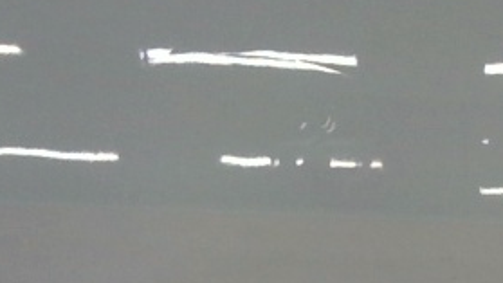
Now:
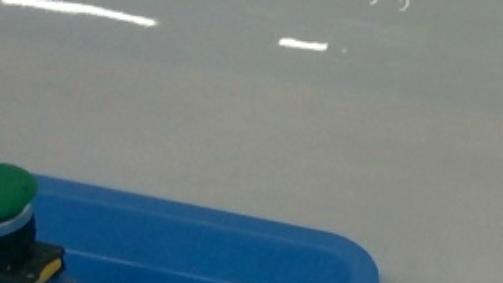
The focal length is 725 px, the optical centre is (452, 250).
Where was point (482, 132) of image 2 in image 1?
[415, 236]
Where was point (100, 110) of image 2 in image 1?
[46, 258]
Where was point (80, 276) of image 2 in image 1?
out of view
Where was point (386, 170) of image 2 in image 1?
out of view
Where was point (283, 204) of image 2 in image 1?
out of view
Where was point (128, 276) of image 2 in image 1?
out of view
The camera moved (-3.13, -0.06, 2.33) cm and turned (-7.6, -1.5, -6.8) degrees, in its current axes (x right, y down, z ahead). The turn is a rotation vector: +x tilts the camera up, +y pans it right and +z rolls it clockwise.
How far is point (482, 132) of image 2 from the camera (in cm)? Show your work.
Same point in image 1: (415, 236)
Lens distortion: small
With the camera's turn undone = (415, 236) rotated by (7.6, 1.5, 6.8) degrees = (441, 136)
Disparity in x = 441 − 482 = -41 px
Pixels from centre = 441 − 452 = -11 px
Depth = (focal length × move right − pixels from centre × move ahead) ÷ disparity = (725 × (-3.13) − (-11) × 2.33) ÷ (-41) = (-2269.25 − (-25.63)) ÷ (-41) = -2243.62 ÷ (-41) = 54.7 cm
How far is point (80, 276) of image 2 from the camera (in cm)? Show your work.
Same point in image 1: out of view, so can't triangulate
Estimated depth ≈ 36.2 cm
